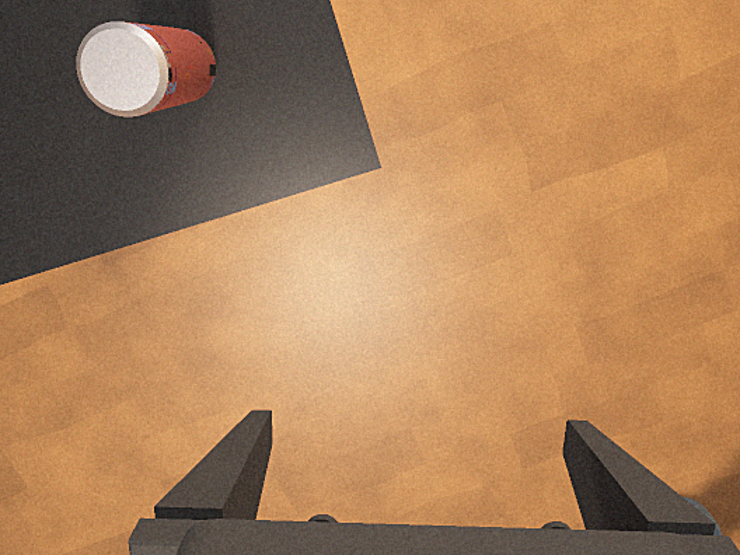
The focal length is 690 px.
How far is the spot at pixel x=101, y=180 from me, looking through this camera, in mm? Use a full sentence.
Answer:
Measured from the camera, the spot at pixel x=101, y=180 is 557 mm away.
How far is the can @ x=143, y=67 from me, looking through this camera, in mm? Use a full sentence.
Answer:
Measured from the camera, the can @ x=143, y=67 is 401 mm away.
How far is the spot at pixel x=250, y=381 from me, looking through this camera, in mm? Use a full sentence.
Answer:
Measured from the camera, the spot at pixel x=250, y=381 is 612 mm away.
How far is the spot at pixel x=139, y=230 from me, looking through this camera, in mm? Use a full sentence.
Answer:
Measured from the camera, the spot at pixel x=139, y=230 is 570 mm away.
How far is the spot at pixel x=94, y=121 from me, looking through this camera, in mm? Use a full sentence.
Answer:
Measured from the camera, the spot at pixel x=94, y=121 is 543 mm away.
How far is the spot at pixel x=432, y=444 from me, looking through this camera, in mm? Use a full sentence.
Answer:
Measured from the camera, the spot at pixel x=432, y=444 is 630 mm away.
